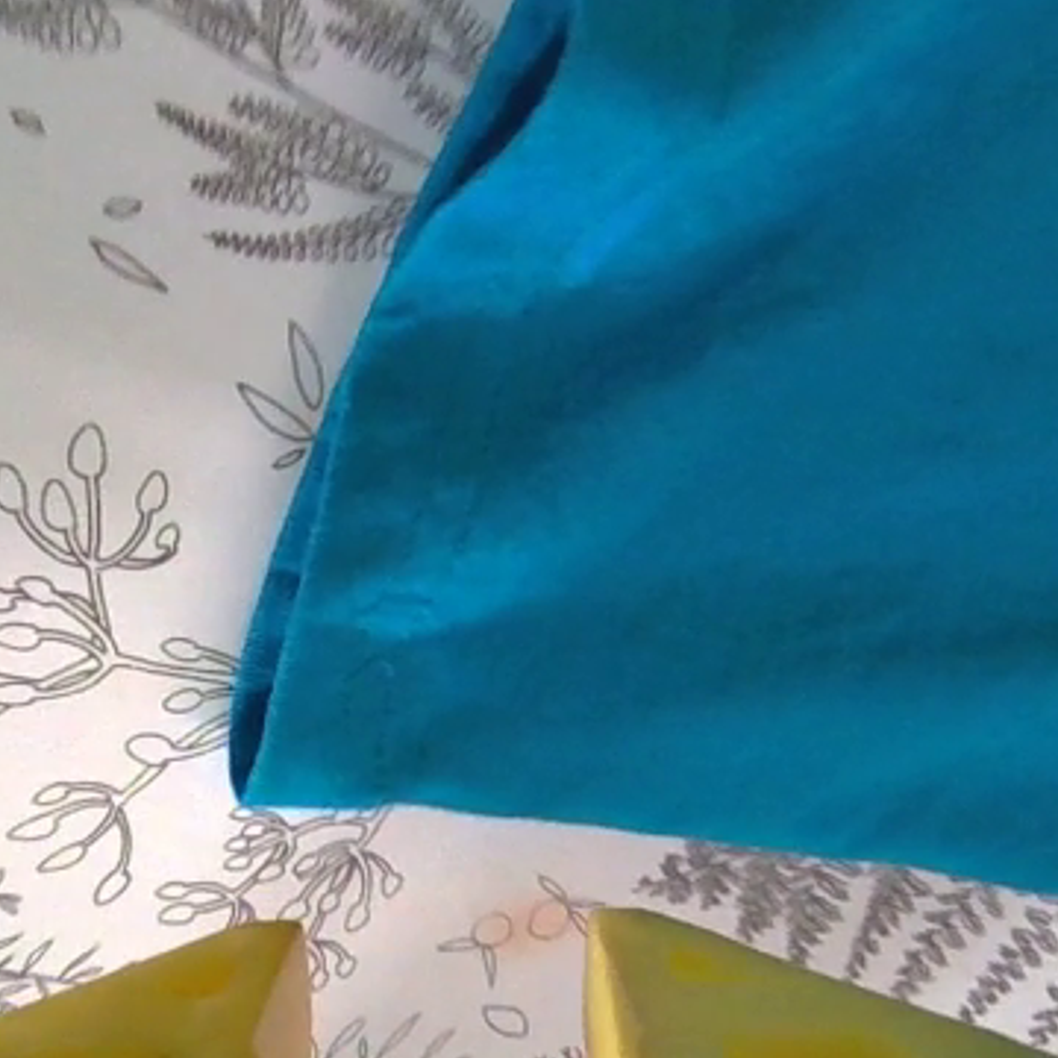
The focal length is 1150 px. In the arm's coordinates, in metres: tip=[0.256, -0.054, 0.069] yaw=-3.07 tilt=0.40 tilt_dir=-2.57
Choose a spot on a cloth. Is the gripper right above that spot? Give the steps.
Cloth: at (833, 462)
Spot straight below the gripper: (305, 744)
Gap right in the image ~ 0.076 m
Gap up in the image ~ 0.028 m
Image right, in the arm's axes = (cos(yaw), sin(yaw)) = (cos(-3.07), sin(-3.07)) = (-0.997, -0.072)
Image up, in the arm's axes = (-sin(yaw), cos(yaw)) = (0.072, -0.997)
Move = gap right * image right + gap up * image up = 0.076 * (-0.997, -0.072) + 0.028 * (0.072, -0.997) = (-0.074, -0.033) m
Goal = tip + move = (0.256, -0.054) + (-0.074, -0.033) = (0.182, -0.087) m
Length of the move = sqrt((-0.074)**2 + (-0.033)**2) = 0.081 m
Lined up (within 0.02 m)? 0.081 >= 0.02, so no
